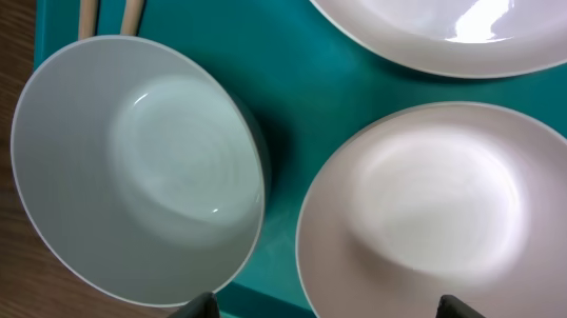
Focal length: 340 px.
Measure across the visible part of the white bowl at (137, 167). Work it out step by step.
True size ≈ 11.4 cm
Edge pixels: (54, 253), (220, 87)
Size in the image = √((220 − 54)² + (253 − 87)²) = 235 px
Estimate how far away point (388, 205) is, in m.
0.17
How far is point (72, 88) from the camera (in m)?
0.16
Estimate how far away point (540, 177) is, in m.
0.15
